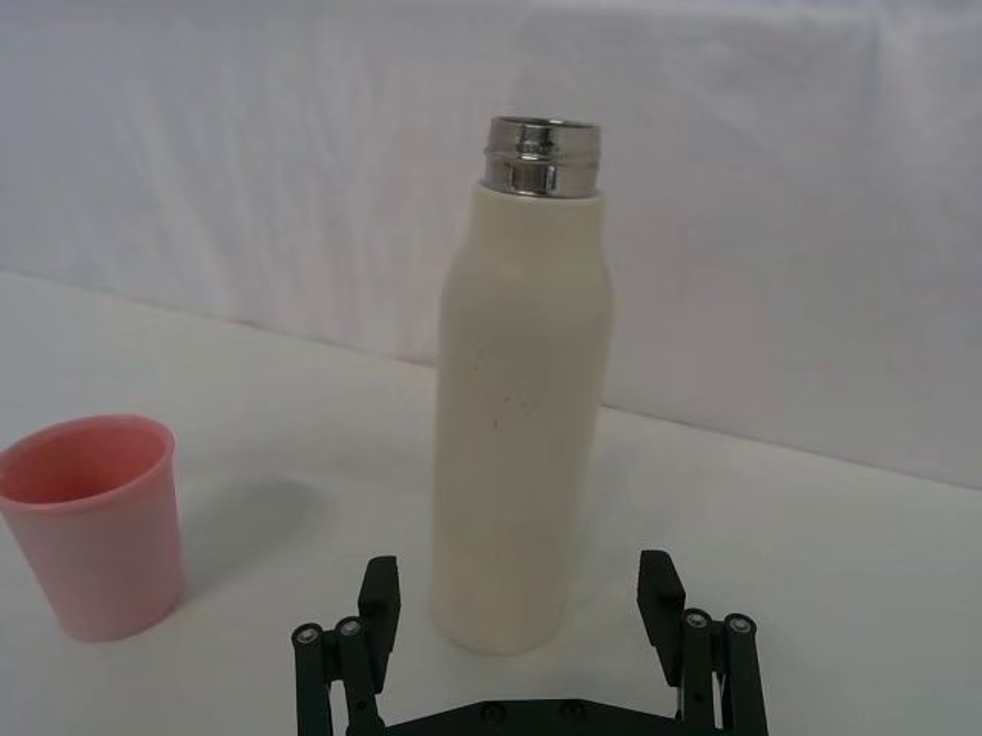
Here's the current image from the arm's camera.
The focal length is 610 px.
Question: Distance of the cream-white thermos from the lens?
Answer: 223mm

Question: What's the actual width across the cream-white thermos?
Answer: 64mm

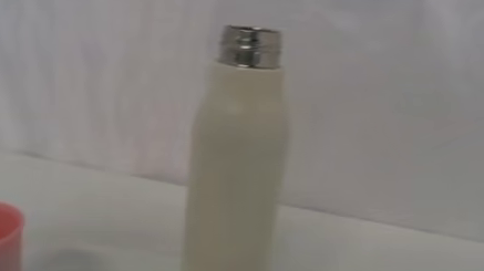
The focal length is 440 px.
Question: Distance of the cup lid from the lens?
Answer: 263mm

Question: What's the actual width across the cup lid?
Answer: 24mm

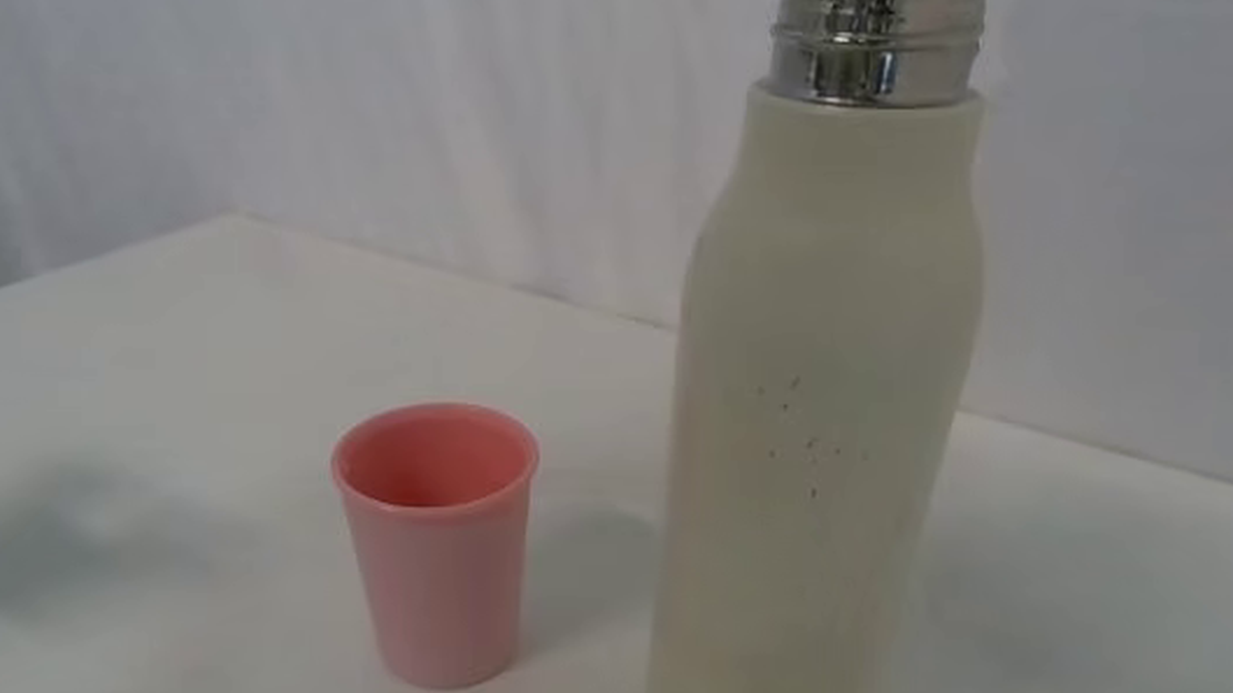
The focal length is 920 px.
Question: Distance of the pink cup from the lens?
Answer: 281mm

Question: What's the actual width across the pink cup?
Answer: 56mm

